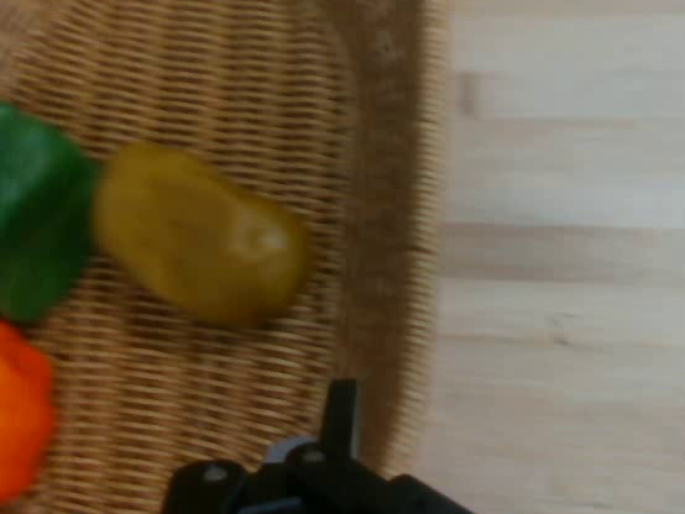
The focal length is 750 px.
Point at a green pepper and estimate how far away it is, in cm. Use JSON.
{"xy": [37, 214], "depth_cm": 29.3}
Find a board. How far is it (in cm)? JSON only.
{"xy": [606, 219], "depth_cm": 31.1}
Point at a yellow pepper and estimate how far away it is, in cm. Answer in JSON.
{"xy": [198, 235], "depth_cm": 27.7}
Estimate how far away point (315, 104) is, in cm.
33.1
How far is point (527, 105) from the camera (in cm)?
32.4
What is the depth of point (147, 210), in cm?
28.2
